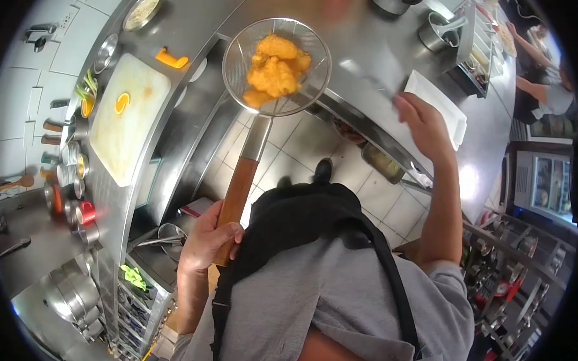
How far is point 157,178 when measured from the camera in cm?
87.1

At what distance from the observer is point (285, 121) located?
4.103 feet

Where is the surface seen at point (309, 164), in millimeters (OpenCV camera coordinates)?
(136, -104, 1294)

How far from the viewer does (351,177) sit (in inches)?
50.76

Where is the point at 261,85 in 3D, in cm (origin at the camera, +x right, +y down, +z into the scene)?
(-5.6, -19.5, 37.0)

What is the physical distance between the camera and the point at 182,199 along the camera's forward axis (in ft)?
3.650

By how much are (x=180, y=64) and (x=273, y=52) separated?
0.290 metres

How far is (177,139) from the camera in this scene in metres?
0.860

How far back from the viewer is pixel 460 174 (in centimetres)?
49.2

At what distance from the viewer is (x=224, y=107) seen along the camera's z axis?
44.74 inches

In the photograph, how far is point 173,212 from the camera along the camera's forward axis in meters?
0.987

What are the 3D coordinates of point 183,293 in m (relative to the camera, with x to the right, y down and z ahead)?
(-0.189, 0.204, 0.273)

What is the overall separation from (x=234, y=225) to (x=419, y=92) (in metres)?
0.532

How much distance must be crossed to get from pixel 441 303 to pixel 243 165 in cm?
37.0

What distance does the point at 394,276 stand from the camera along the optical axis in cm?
18.7
